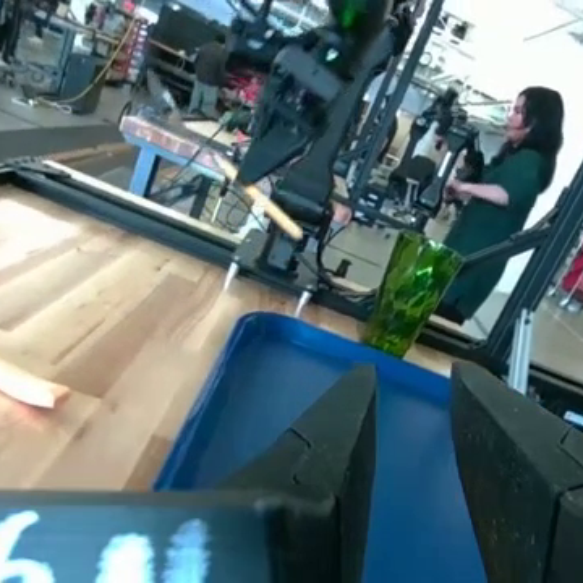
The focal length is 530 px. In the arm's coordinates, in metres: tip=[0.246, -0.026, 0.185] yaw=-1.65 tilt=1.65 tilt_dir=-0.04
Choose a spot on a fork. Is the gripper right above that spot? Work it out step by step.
Fork: pixel (31, 389)
Spot straight below the gripper: below the image
Gap right in the image ≈ -0.178 m
Gap up in the image ≈ 0.218 m
Image right, in the arm's axes = (cos(yaw), sin(yaw)) = (cos(-1.65), sin(-1.65)) = (-0.079, -0.997)
Image up, in the arm's axes = (-sin(yaw), cos(yaw)) = (0.997, -0.079)
Move = gap right * image right + gap up * image up = -0.178 * (-0.079, -0.997) + 0.218 * (0.997, -0.079) = (0.231, 0.160) m
Goal = tip + move = (0.246, -0.026) + (0.231, 0.160) = (0.477, 0.134) m
Distance to move = sqrt(0.231^2 + 0.160^2) = 0.281 m
Lined up (within 0.02 m)? 0.281 >= 0.02, so no
